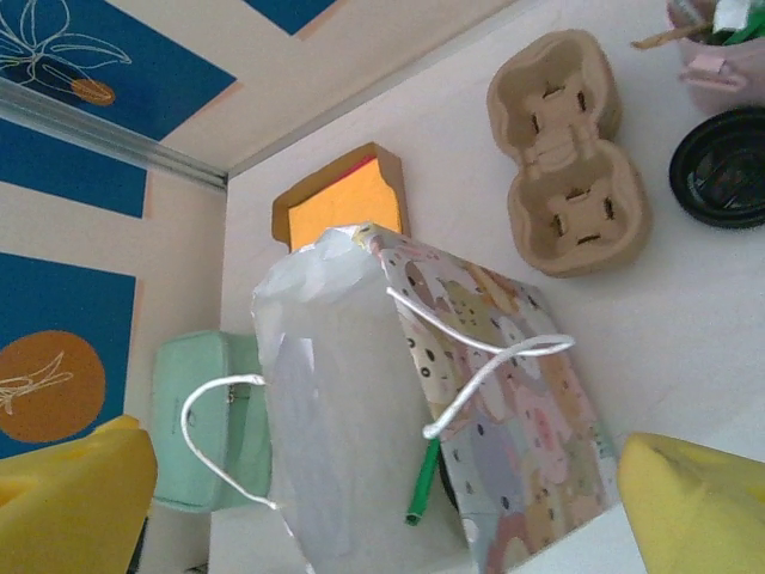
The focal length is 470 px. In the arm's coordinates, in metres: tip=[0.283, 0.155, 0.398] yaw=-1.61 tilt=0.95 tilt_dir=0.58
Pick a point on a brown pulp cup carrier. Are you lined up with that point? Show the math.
Brown pulp cup carrier: pixel (577, 203)
Where the gripper would land, going straight down: (680, 422)
Gap right in the picture ≈ -0.051 m
Gap up in the picture ≈ 0.192 m
Picture right, in the arm's axes = (cos(yaw), sin(yaw)) = (cos(-1.61), sin(-1.61)) = (-0.039, -0.999)
Picture up, in the arm's axes = (-sin(yaw), cos(yaw)) = (0.999, -0.039)
Move = gap right × picture right + gap up × picture up = -0.051 × (-0.039, -0.999) + 0.192 × (0.999, -0.039) = (0.194, 0.043) m
Target = tip + move = (0.283, 0.155) + (0.194, 0.043) = (0.477, 0.198) m
Length of the move = √(0.194² + 0.043²) = 0.199 m
Lined up (within 0.02 m)? 0.199 ≥ 0.02, so no
